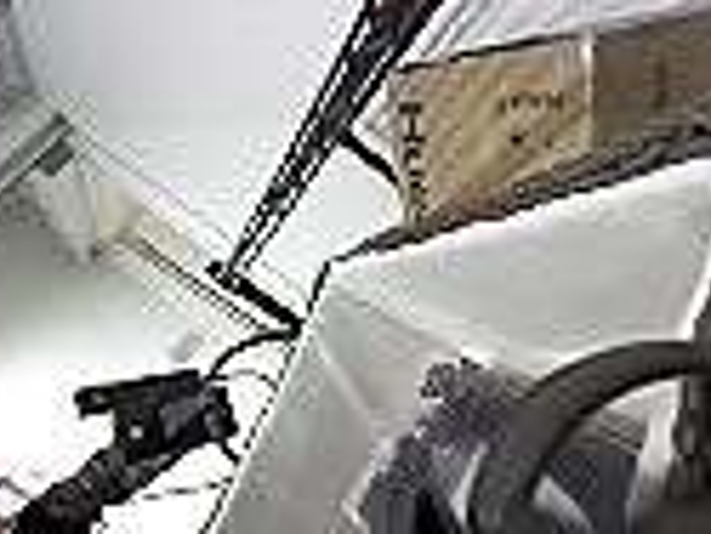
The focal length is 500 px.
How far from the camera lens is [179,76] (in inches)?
41.18

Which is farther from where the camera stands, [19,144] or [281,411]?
[19,144]

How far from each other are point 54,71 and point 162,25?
0.57 meters

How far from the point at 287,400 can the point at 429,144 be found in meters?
0.30

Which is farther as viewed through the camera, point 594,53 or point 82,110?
point 82,110

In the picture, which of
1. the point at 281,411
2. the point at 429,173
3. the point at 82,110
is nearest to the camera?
the point at 281,411

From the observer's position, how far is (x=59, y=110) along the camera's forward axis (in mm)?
1509

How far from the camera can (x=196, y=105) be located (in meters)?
1.10

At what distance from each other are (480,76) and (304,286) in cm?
127.2

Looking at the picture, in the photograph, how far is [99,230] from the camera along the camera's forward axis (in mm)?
2421

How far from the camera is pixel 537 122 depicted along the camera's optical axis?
37.3cm

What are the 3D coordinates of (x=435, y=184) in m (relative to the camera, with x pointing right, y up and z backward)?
(0.088, 0.091, -0.543)

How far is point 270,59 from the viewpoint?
2.825 ft

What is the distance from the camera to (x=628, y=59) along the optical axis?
32.3cm

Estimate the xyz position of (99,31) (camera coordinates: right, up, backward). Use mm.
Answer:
(-536, 496, -1068)

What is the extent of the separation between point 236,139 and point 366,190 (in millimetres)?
326

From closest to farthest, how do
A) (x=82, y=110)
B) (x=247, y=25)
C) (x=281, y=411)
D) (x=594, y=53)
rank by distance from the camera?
(x=594, y=53)
(x=281, y=411)
(x=247, y=25)
(x=82, y=110)

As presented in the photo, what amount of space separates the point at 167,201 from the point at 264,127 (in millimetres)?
707

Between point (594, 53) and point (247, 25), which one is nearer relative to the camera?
point (594, 53)

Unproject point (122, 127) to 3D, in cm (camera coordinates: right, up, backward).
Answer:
(-63.3, 38.0, -138.5)

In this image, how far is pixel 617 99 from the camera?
32.8cm

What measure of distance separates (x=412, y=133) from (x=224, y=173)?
83.5 cm

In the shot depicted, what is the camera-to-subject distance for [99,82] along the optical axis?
1246 mm
